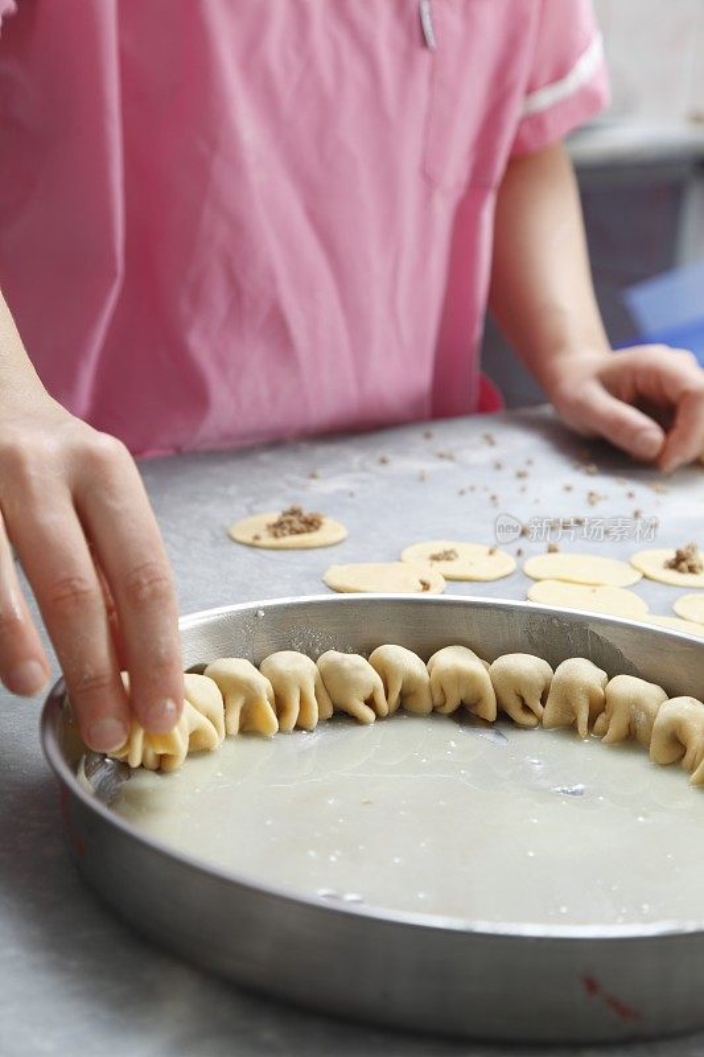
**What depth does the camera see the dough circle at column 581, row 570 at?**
1.161 metres or so.

